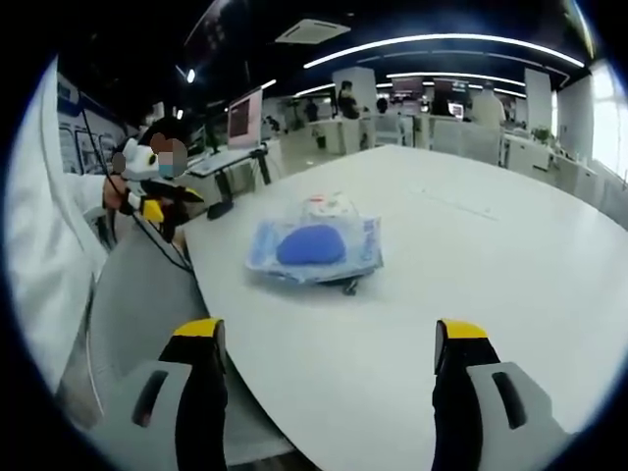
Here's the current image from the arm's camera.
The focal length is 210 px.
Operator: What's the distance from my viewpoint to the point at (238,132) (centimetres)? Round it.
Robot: ~78 centimetres
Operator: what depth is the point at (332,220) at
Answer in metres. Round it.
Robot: ~0.35 metres
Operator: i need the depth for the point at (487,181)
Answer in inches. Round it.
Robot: ~23 inches
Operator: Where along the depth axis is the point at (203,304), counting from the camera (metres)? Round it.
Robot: ~0.32 metres
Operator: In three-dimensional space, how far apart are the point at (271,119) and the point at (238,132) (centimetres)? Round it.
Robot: ~468 centimetres
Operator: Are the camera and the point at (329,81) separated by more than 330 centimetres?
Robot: Yep
